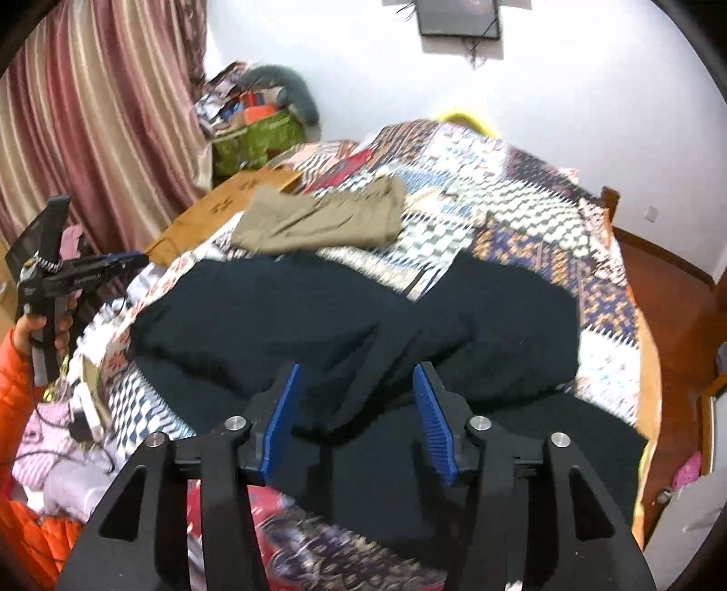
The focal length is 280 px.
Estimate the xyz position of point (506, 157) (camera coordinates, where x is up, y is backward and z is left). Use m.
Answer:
(0.357, -0.559, -0.376)

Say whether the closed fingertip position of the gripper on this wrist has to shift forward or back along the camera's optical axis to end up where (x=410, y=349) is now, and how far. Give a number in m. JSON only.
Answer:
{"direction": "forward", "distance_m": 0.057}

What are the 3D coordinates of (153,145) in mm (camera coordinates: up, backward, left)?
(936, -1161, 1204)

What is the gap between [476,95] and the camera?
1.033 meters

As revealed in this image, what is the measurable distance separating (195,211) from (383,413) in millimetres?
896

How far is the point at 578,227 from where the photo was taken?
37.0 cm

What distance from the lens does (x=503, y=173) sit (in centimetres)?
51.8

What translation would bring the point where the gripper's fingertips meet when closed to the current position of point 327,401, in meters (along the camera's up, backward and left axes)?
(-0.028, -0.045, 0.019)

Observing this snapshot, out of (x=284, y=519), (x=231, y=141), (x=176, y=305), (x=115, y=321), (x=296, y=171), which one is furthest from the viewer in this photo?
(x=231, y=141)

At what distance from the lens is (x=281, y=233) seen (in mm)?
465

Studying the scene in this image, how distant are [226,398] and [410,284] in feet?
0.751

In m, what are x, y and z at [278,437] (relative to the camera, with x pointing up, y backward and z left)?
(-0.042, -0.077, 0.023)

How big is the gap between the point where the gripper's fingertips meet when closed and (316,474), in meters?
0.075

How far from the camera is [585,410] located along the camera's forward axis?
7.14 inches

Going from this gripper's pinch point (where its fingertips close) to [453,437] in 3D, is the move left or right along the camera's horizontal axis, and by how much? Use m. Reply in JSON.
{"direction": "right", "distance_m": 0.027}

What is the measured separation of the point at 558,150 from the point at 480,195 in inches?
47.03

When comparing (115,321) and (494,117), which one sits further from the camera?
(494,117)

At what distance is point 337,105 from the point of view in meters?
1.399

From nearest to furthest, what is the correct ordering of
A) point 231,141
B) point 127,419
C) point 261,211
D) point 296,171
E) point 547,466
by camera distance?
point 547,466, point 127,419, point 261,211, point 296,171, point 231,141

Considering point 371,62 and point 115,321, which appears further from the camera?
point 371,62

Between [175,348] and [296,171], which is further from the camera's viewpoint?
[296,171]

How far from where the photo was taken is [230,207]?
2.471 feet

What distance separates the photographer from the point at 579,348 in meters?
0.236

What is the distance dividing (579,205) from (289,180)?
80.3 centimetres

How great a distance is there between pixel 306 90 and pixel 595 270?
1729 mm

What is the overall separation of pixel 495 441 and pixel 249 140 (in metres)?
1.718

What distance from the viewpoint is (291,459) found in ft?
0.507
